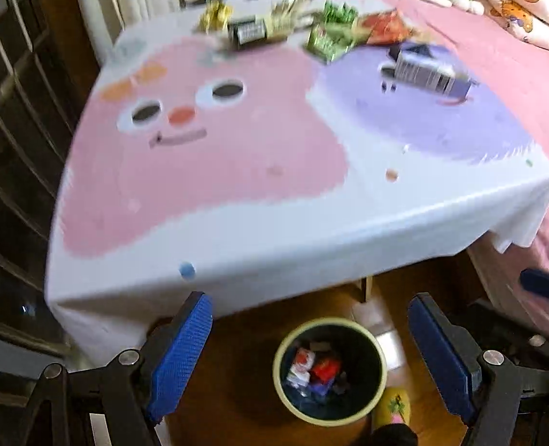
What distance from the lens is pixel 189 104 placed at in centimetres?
36.1

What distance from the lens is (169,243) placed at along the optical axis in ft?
0.852

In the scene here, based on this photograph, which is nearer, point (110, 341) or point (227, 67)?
point (110, 341)

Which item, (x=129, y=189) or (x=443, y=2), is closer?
(x=129, y=189)

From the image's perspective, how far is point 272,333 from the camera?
2.790 ft

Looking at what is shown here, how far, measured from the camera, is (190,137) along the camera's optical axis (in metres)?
0.327

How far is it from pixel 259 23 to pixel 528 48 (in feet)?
5.377

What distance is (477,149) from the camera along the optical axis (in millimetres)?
308

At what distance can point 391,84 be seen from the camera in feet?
1.227

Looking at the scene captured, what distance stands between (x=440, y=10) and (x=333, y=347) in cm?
153.7

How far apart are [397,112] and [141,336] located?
0.449m

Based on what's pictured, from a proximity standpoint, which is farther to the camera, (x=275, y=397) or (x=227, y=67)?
(x=275, y=397)

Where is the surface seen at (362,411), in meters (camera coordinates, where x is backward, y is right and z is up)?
(-0.513, 0.172, -0.399)

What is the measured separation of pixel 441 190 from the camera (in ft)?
0.911

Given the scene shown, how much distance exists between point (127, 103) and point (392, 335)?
90.7 cm

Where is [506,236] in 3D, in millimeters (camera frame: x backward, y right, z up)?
(-402, 401, -26)

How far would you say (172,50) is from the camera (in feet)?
1.490
